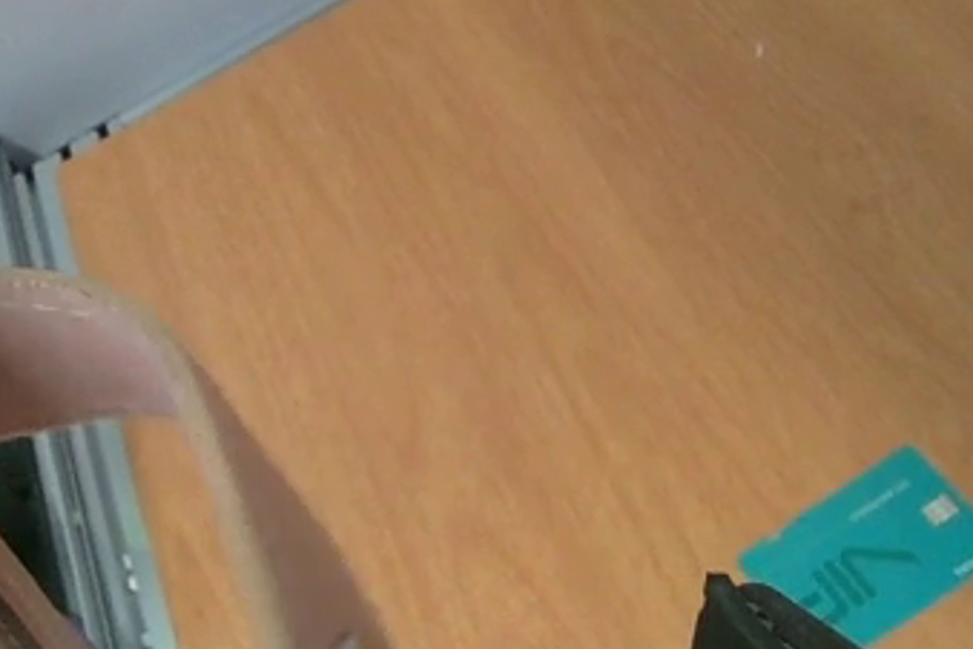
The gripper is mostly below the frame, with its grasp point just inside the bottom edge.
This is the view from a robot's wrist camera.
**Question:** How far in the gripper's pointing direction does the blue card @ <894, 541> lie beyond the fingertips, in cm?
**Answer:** roughly 27.2cm

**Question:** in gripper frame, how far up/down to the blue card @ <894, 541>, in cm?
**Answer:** down: 22.1cm

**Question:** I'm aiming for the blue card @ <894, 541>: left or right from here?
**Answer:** right

